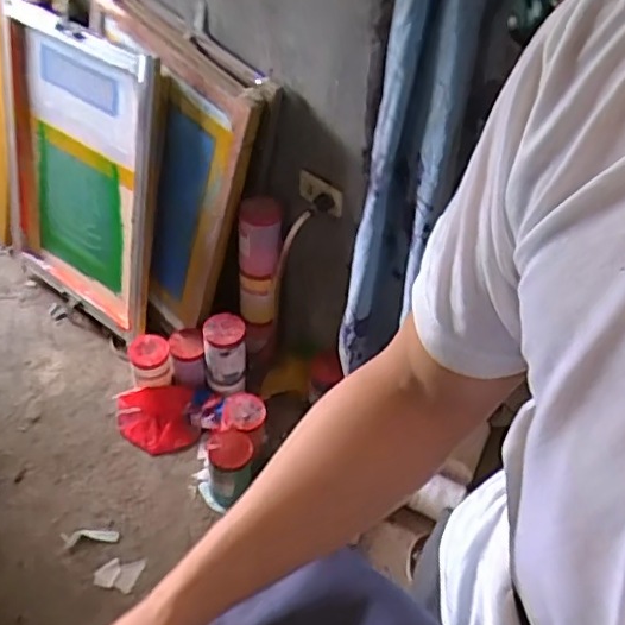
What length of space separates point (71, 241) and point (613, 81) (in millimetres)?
1603

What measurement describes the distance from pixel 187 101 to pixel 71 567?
1022 millimetres

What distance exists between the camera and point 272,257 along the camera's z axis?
5.331 ft

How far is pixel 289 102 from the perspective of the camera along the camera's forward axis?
1.358 metres

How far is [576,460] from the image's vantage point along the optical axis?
311 millimetres

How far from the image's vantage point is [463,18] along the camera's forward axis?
3.139 feet

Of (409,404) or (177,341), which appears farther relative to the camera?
(177,341)

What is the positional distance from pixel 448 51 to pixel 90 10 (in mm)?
912

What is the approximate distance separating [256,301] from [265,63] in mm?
576

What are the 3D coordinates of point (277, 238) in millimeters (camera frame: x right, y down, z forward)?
(-83, -175, 1600)

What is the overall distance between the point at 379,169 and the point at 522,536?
873 millimetres

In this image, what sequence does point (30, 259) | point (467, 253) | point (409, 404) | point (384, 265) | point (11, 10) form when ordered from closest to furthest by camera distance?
point (467, 253) → point (409, 404) → point (384, 265) → point (11, 10) → point (30, 259)

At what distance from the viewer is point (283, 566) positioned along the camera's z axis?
0.469m

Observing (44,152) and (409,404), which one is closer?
(409,404)

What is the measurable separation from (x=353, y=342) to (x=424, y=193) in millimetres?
442

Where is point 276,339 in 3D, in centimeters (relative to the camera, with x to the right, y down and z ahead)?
(-9.4, 6.9, 176.5)

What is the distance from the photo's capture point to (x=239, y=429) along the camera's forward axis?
1.535 m

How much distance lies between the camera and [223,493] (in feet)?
5.093

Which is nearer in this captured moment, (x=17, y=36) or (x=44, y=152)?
(x=17, y=36)

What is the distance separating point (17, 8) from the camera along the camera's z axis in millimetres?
1484

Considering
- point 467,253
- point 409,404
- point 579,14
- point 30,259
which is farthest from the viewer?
point 30,259

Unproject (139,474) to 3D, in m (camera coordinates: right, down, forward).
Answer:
(-0.409, 0.382, 1.621)

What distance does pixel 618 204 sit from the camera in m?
0.260
